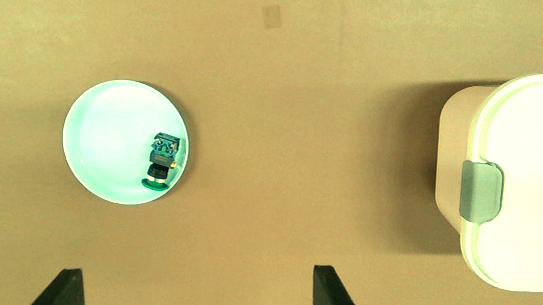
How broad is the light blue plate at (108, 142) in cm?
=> Approximately 18.7 centimetres.
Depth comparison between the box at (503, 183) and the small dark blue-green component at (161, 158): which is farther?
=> Looks like the small dark blue-green component.
